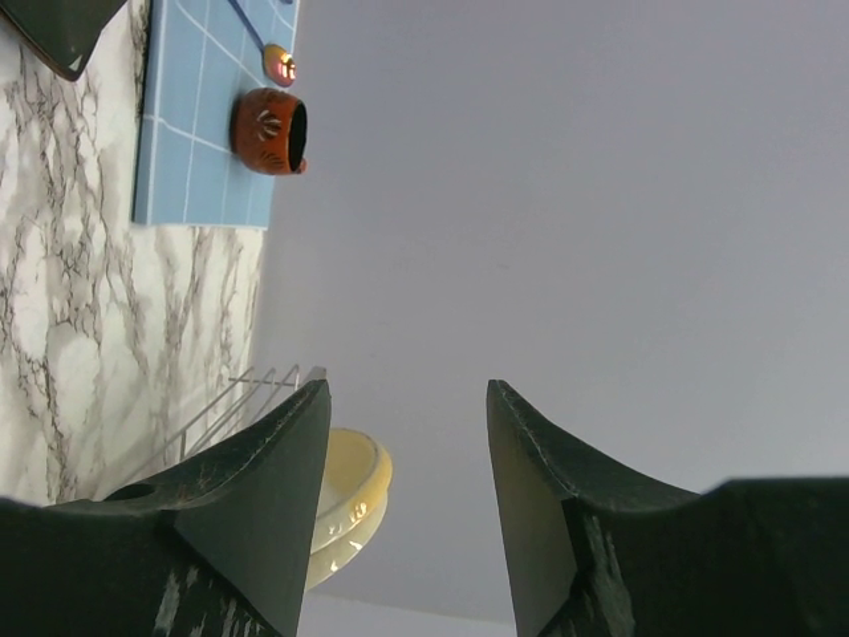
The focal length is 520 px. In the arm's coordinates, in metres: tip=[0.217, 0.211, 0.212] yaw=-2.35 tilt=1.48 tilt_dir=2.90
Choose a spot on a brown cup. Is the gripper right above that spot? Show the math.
Brown cup: at (269, 118)
Going straight down, the gripper lands: left of the picture
Error right in the picture ~ 0.063 m
Error up in the picture ~ -0.384 m
Picture right, in the arm's axes = (cos(yaw), sin(yaw)) = (cos(-2.35), sin(-2.35)) = (-0.703, -0.711)
Picture up, in the arm's axes = (-sin(yaw), cos(yaw)) = (0.711, -0.703)
Move = error right * picture right + error up * picture up = 0.063 * (-0.703, -0.711) + (-0.384) * (0.711, -0.703) = (-0.317, 0.225) m
New position = tip + move = (0.217, 0.211) + (-0.317, 0.225) = (-0.100, 0.436) m
Distance to move = sqrt((-0.317)**2 + 0.225**2) = 0.389 m
Lined up (within 0.02 m)? 0.389 >= 0.02, so no
